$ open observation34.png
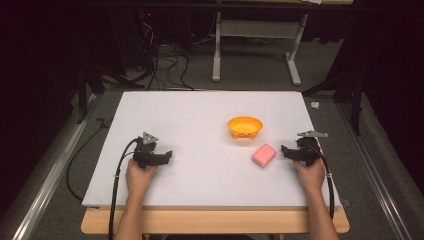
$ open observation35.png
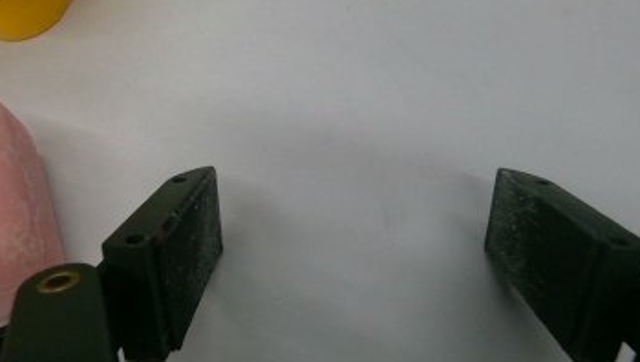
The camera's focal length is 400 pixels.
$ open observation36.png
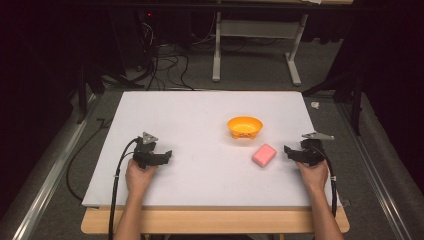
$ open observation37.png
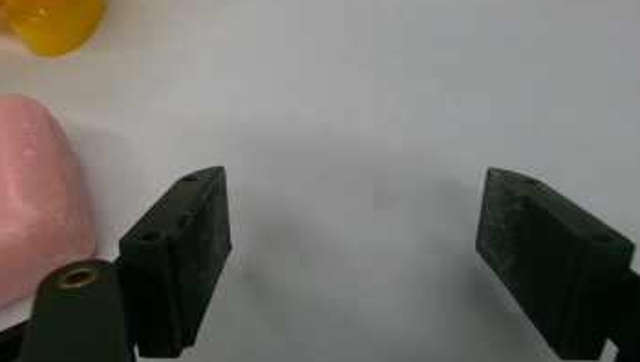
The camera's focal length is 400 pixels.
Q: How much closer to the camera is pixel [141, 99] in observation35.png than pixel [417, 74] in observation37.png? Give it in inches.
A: 0.8 inches.
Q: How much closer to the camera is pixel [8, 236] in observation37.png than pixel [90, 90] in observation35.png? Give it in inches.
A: 1.5 inches.
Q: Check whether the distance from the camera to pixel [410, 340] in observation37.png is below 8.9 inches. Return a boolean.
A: True
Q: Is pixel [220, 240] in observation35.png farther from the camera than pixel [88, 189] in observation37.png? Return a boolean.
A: False
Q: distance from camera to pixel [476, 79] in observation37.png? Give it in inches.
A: 5.8 inches.
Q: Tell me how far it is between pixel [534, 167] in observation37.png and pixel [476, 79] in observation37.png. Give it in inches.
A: 1.6 inches.
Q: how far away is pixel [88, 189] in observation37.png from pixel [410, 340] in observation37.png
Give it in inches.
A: 4.2 inches.
